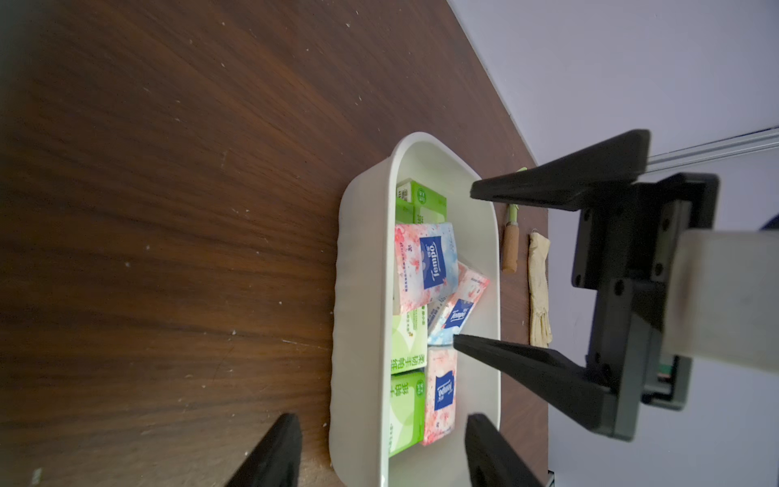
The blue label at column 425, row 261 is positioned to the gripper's right.
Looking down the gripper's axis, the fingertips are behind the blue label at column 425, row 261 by 0.106 metres.
